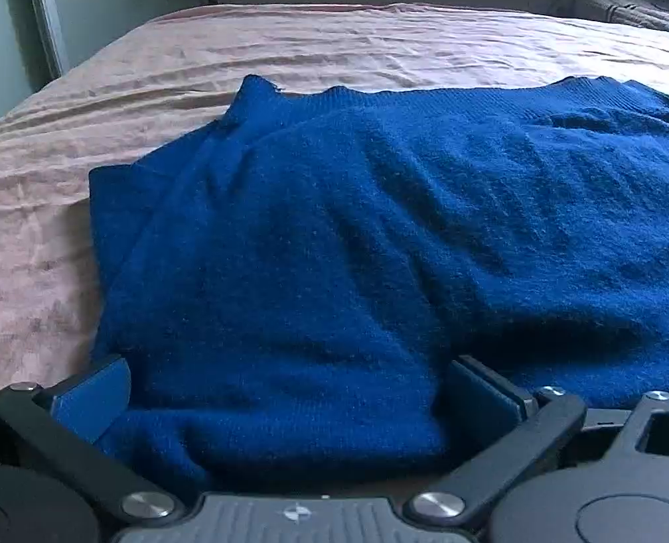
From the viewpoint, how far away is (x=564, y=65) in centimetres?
41.1

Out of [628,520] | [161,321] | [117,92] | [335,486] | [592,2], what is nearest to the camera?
[628,520]

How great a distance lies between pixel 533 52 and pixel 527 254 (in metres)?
0.373

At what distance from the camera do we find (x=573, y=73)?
0.394 metres

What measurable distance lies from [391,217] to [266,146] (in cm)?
7.3

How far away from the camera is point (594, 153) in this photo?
0.214 meters

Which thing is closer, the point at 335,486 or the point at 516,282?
the point at 335,486

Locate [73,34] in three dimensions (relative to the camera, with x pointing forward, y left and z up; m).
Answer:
(0.809, 0.518, 0.473)

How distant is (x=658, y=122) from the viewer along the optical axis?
251 mm

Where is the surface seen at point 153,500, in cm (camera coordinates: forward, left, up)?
(6.1, 2.5, -3.2)

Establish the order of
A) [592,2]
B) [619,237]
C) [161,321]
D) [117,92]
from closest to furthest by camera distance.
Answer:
1. [161,321]
2. [619,237]
3. [117,92]
4. [592,2]

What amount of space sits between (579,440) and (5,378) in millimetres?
180

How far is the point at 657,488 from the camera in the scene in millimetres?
58

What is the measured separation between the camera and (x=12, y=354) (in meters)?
0.159

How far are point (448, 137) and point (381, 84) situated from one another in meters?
0.159

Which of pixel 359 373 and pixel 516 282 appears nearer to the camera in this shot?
pixel 359 373

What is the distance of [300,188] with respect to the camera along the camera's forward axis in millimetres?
191

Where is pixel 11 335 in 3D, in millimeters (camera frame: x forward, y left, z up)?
(166, 128, -27)

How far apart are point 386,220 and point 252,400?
0.085 m

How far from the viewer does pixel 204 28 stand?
1.854ft

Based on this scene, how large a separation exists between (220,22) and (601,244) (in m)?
0.580

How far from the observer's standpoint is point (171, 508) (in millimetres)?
59

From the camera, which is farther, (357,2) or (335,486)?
(357,2)
